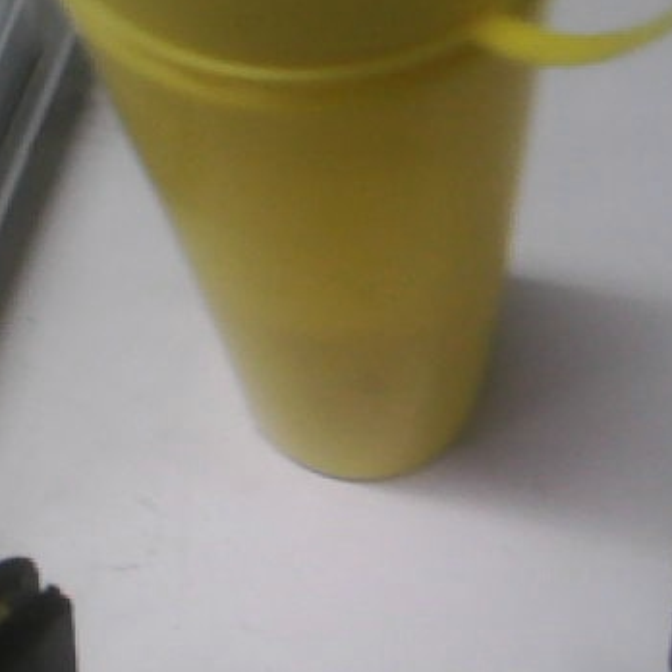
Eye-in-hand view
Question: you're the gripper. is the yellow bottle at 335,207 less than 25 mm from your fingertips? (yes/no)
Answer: no

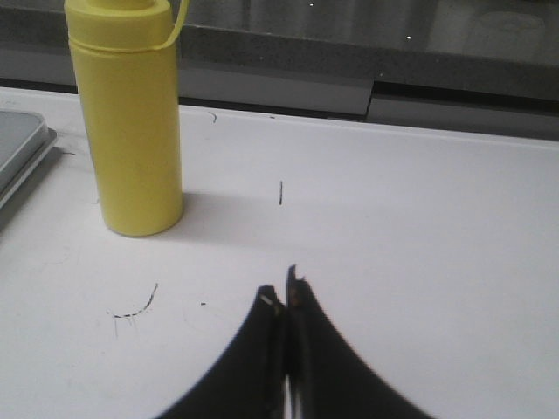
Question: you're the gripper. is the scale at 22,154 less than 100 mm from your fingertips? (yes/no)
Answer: no

